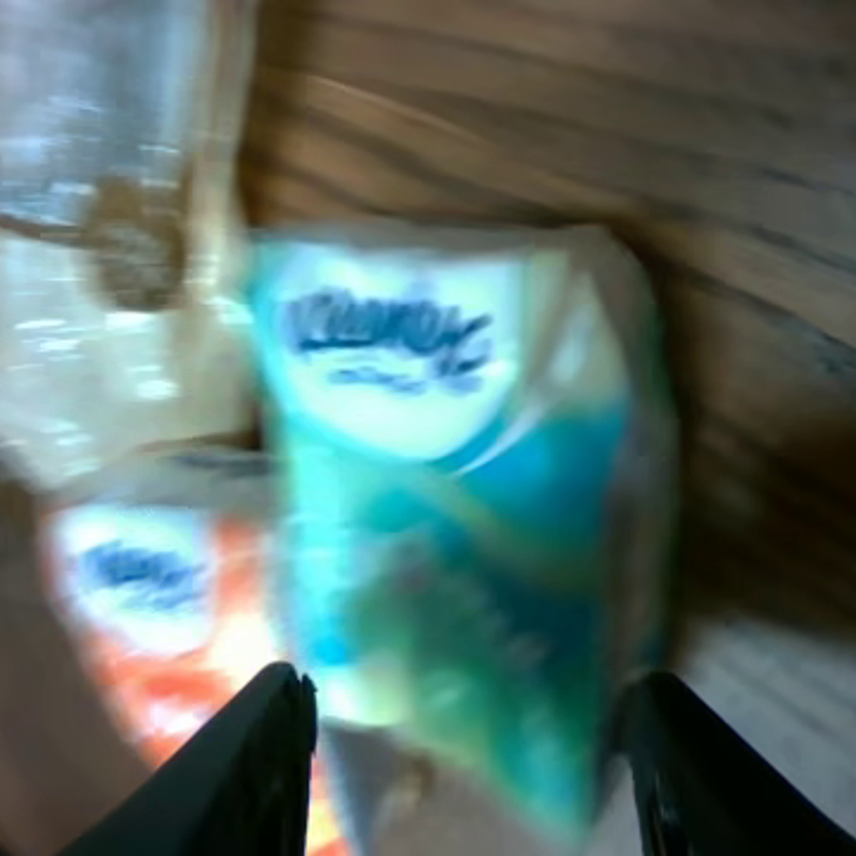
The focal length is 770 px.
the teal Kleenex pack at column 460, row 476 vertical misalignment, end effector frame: up by 3cm
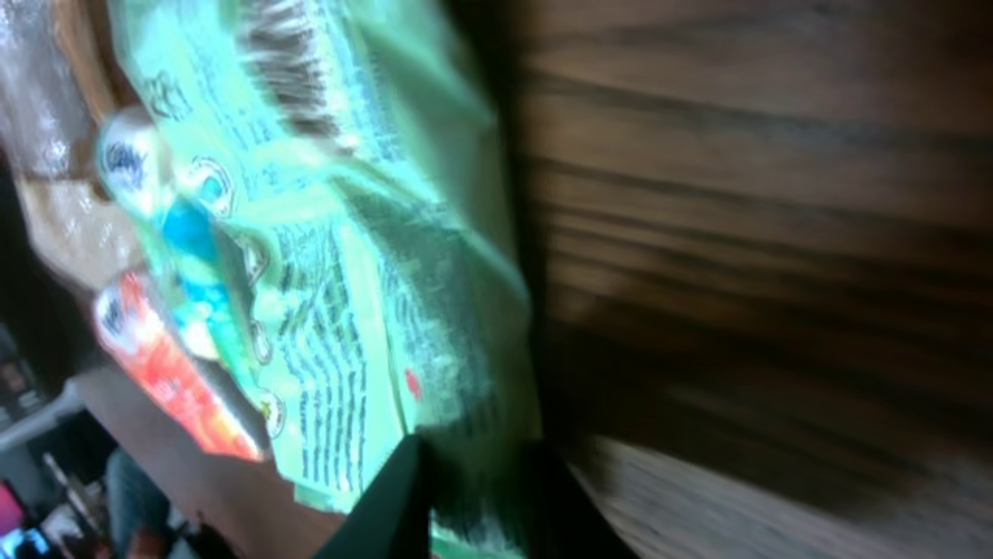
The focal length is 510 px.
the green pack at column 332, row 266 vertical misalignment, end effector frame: up by 3cm
